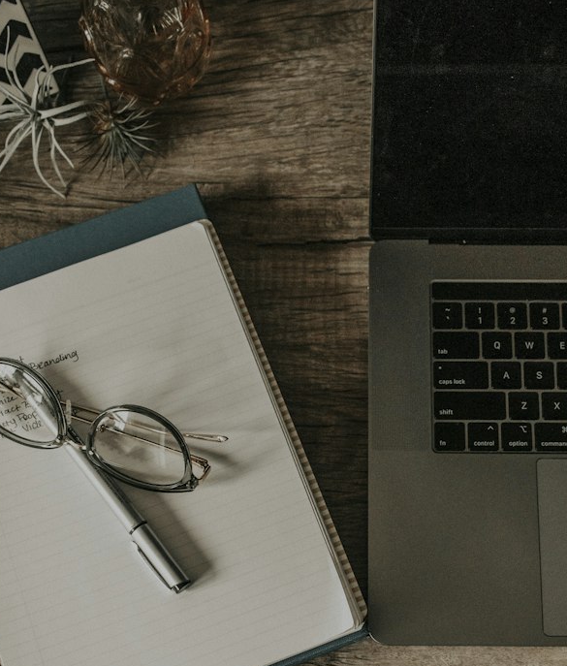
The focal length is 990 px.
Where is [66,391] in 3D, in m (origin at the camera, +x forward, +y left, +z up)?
(0.73, 0.16, -0.04)

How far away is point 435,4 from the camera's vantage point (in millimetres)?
617

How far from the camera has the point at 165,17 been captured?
82 centimetres

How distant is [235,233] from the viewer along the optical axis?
2.64 ft

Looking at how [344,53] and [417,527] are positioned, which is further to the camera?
[344,53]

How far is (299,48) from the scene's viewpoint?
2.77 feet

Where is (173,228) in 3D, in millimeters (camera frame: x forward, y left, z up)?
(762, 84, 80)

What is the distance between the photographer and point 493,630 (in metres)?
0.69

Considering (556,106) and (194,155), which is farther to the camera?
(194,155)

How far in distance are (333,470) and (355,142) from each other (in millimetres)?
275

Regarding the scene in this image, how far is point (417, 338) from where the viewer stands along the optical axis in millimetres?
743

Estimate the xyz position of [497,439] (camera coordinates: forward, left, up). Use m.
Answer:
(0.72, -0.16, -0.08)

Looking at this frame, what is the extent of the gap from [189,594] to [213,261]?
24 centimetres

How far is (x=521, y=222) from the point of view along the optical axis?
0.73m

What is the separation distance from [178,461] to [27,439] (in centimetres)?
11

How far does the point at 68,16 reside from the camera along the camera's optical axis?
0.86m

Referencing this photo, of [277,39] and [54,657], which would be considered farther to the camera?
[277,39]

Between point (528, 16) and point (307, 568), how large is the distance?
40 cm

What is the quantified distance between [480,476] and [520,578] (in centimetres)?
8

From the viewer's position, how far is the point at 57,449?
727 mm

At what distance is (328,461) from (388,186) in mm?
212
